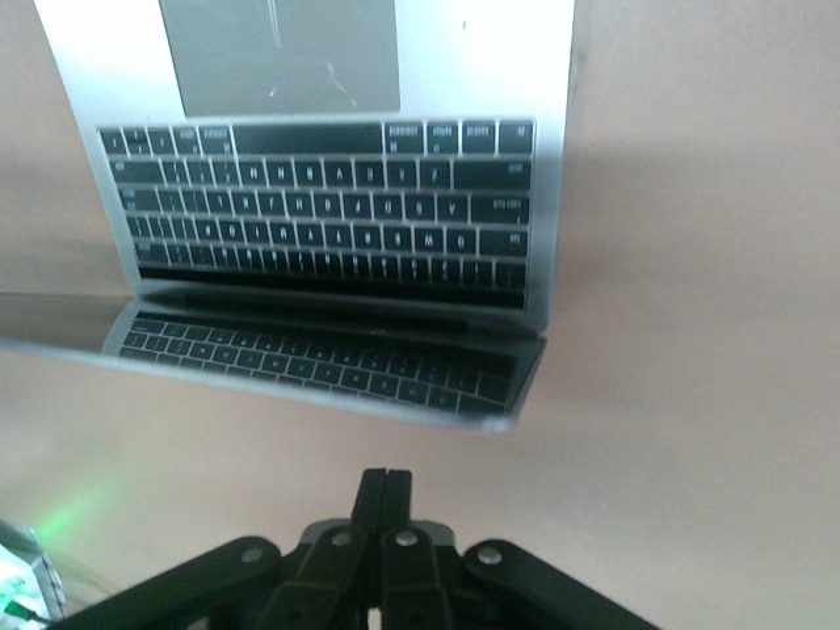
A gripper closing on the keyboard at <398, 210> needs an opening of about 10 centimetres.
